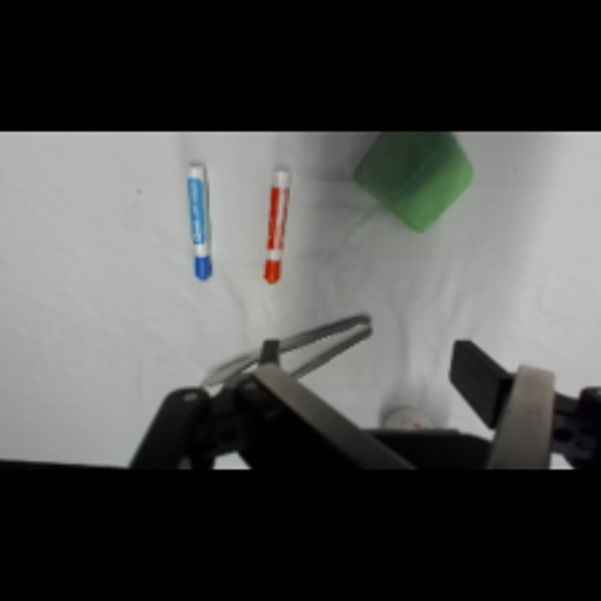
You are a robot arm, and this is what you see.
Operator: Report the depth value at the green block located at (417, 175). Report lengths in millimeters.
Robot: Around 298mm.
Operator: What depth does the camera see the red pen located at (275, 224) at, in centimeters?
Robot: That's 35.1cm.
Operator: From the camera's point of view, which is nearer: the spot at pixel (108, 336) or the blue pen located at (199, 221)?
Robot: The blue pen located at (199, 221), it seems.
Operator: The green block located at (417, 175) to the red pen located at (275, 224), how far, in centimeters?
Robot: Just about 14.8cm.
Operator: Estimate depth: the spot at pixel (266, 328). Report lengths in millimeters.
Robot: The spot at pixel (266, 328) sits about 412mm away.
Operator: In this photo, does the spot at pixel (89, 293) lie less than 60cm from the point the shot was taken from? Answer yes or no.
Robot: Yes
